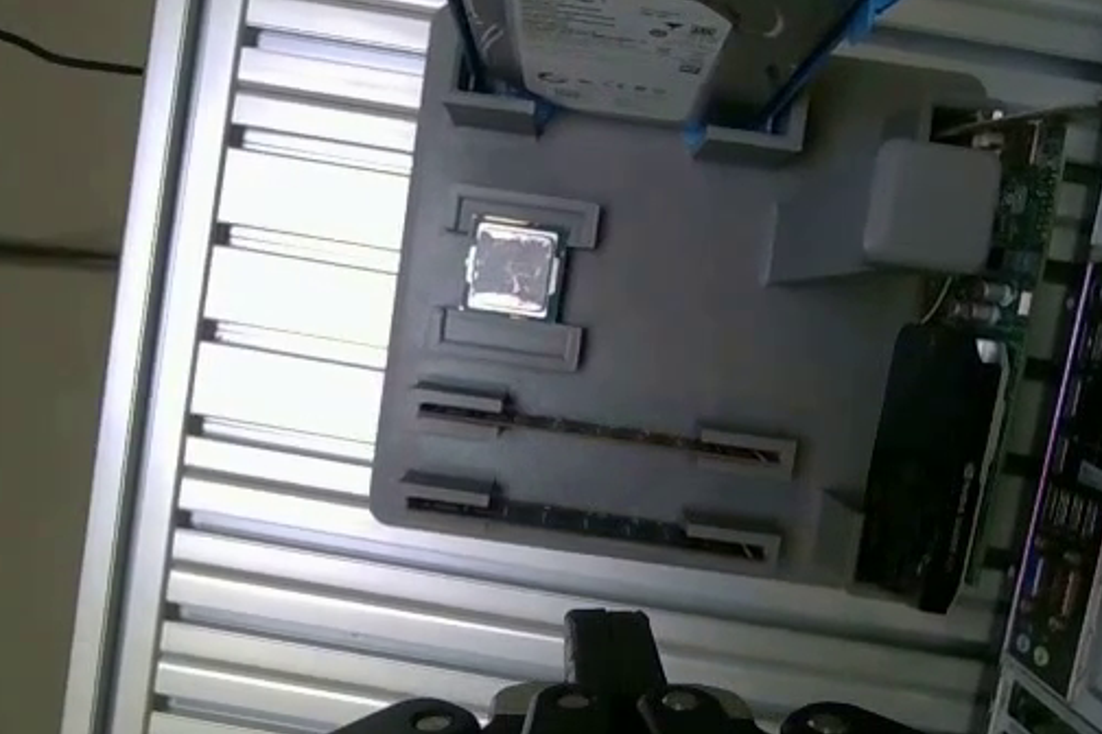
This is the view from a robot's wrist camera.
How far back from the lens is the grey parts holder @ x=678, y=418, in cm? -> 34.0 centimetres.
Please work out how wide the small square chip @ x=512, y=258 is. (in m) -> 0.035 metres.
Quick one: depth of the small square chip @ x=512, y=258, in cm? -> 32.5 centimetres.
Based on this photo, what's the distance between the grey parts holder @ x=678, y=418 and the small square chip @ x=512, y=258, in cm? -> 9.0 centimetres.
